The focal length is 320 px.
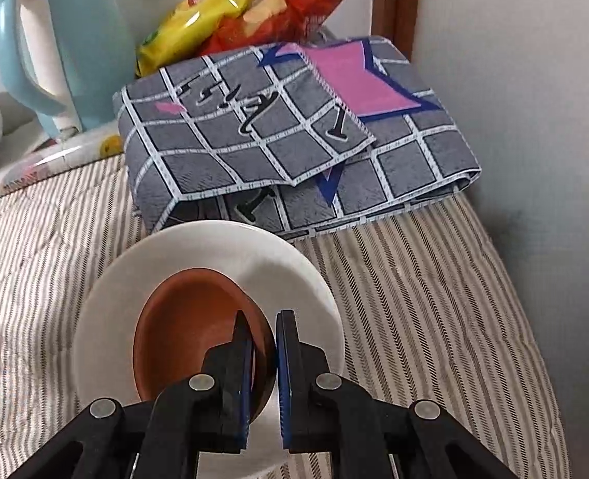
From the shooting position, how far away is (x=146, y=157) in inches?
7.01

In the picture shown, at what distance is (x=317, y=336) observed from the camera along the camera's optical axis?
131 millimetres

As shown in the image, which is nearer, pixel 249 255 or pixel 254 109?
pixel 249 255

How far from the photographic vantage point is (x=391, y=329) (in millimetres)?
183

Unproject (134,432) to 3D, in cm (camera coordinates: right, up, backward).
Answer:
(-3.7, -4.7, -6.0)

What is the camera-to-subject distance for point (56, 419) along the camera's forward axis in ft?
0.458

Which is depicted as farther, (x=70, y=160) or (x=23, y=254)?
(x=70, y=160)

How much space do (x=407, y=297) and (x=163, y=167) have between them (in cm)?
16.9

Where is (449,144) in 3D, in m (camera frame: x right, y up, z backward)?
(0.117, 0.070, -0.211)

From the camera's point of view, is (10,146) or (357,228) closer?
(357,228)

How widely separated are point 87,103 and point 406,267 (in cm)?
33.4

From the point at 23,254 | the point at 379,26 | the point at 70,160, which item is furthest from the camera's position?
the point at 379,26

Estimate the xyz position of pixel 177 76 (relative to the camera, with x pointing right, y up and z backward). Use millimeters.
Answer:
(-97, 140, -235)

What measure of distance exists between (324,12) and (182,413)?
34.9 centimetres

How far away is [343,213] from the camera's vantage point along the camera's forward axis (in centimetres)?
22.3

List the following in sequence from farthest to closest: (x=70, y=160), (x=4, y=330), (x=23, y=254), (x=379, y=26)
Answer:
1. (x=379, y=26)
2. (x=70, y=160)
3. (x=23, y=254)
4. (x=4, y=330)

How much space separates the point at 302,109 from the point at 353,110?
4.0 centimetres

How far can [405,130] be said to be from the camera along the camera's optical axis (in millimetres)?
225

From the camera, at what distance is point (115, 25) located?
0.244m

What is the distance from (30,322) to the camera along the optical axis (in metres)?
0.176

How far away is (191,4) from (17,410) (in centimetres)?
43.0

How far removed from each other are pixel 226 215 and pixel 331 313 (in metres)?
0.111

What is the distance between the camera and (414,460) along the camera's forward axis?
5.6cm
